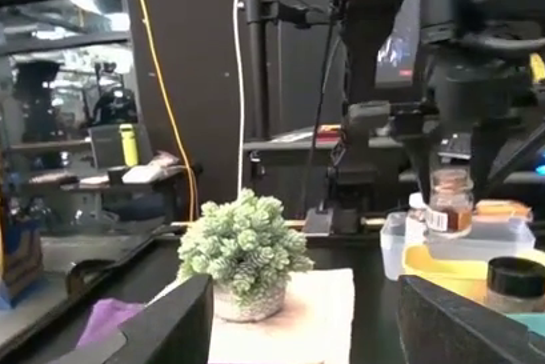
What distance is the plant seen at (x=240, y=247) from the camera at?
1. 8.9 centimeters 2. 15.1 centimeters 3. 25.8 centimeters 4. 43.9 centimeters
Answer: 4
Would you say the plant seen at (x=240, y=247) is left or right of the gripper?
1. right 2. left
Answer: 2
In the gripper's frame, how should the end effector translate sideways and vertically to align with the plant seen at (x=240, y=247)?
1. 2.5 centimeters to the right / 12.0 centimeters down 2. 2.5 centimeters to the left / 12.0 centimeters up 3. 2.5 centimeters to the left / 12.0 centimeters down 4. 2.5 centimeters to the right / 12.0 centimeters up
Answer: 3
